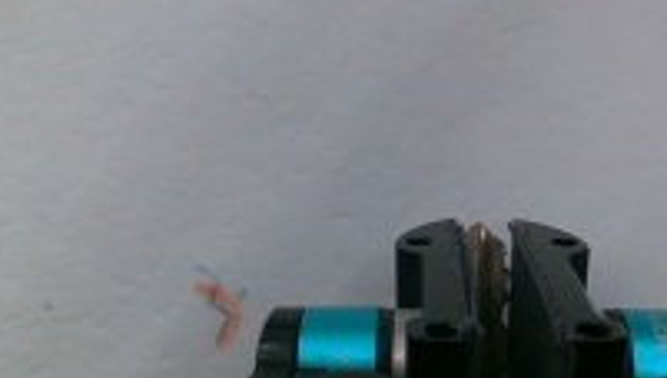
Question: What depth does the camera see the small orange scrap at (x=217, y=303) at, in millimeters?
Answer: About 117 mm

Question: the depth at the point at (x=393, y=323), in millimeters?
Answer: About 83 mm

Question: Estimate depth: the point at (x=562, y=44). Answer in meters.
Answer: About 0.117 m

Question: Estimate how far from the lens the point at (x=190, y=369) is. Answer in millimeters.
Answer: About 115 mm

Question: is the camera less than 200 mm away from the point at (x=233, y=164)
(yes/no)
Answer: Yes

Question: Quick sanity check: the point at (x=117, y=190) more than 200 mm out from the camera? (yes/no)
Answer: No

